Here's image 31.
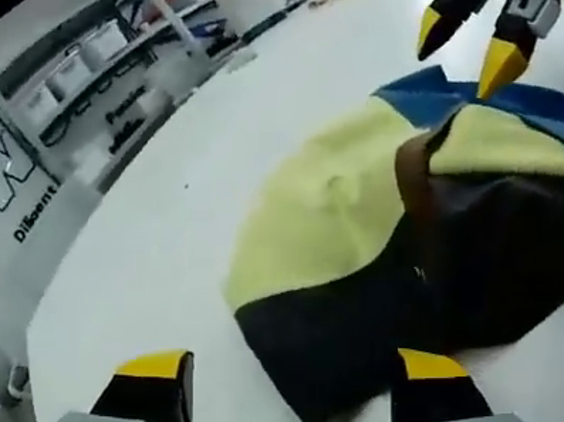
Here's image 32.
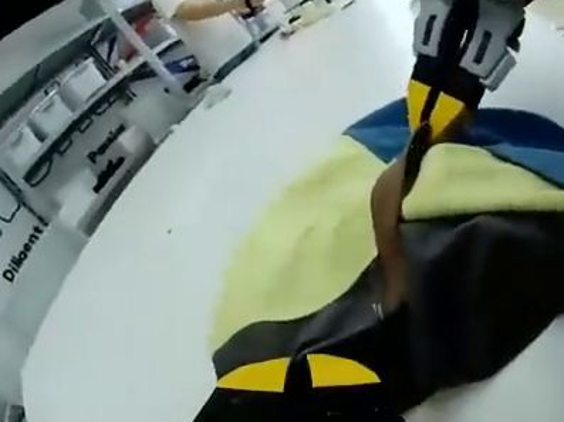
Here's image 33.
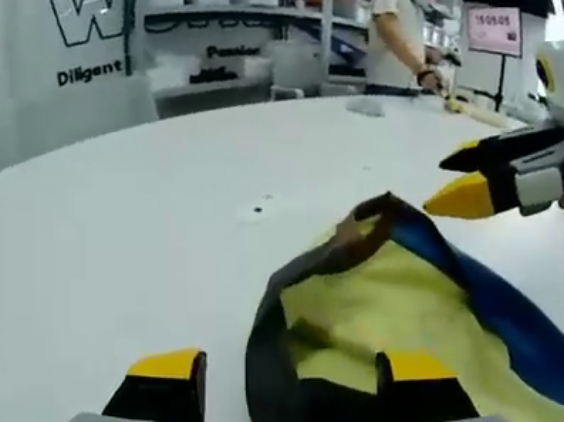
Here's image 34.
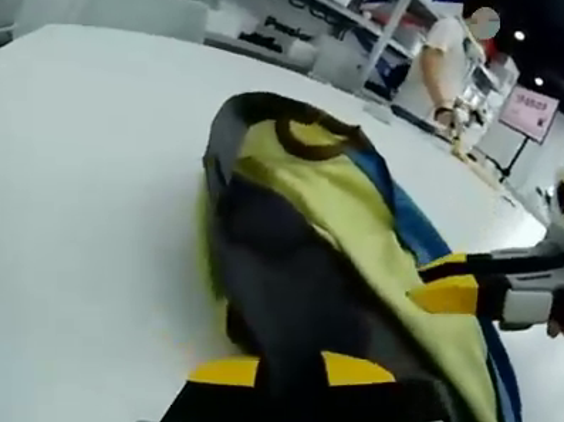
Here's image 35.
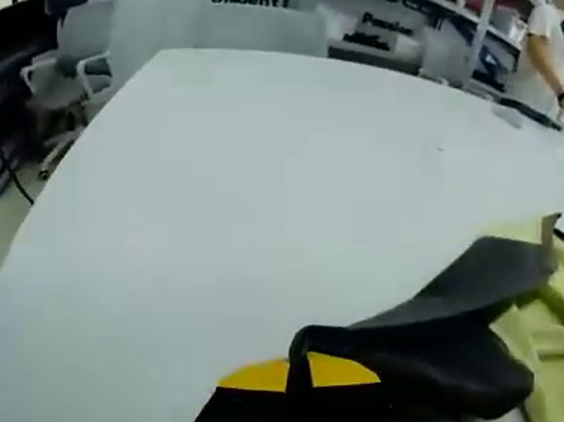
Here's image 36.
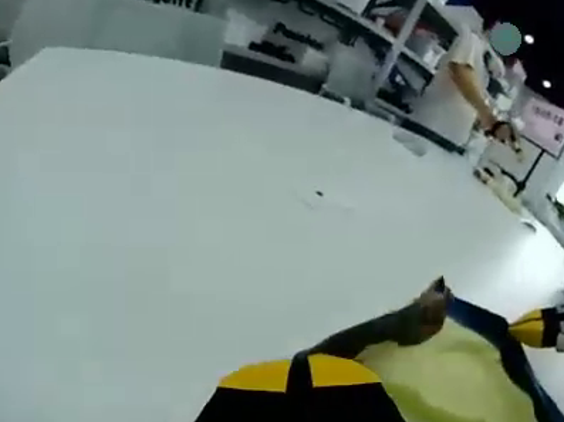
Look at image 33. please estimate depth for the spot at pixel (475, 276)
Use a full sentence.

Looking through the camera, the spot at pixel (475, 276) is about 8.8 inches away.

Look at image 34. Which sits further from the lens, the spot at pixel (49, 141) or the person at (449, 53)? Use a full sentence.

Of the pair the person at (449, 53) and the spot at pixel (49, 141), the one farther out is the person at (449, 53).

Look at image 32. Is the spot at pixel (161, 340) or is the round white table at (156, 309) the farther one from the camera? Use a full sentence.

In terms of distance to the camera, between the spot at pixel (161, 340) and the round white table at (156, 309) the larger belongs to the round white table at (156, 309).

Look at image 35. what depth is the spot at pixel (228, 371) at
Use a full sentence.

The range from the camera to the spot at pixel (228, 371) is 5.2 inches.

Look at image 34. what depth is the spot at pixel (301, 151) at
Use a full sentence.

The depth of the spot at pixel (301, 151) is 12.1 inches.

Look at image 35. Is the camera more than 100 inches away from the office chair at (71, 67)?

Nope.

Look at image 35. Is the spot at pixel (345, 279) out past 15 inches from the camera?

Nope.

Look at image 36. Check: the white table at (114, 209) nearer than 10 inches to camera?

Yep.

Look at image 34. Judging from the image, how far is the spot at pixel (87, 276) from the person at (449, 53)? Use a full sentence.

The vector from the spot at pixel (87, 276) to the person at (449, 53) has a length of 67.4 inches.

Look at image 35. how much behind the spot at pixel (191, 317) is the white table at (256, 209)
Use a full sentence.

The distance from the camera to the white table at (256, 209) minus the distance to the spot at pixel (191, 317) comes out to 3.1 inches.

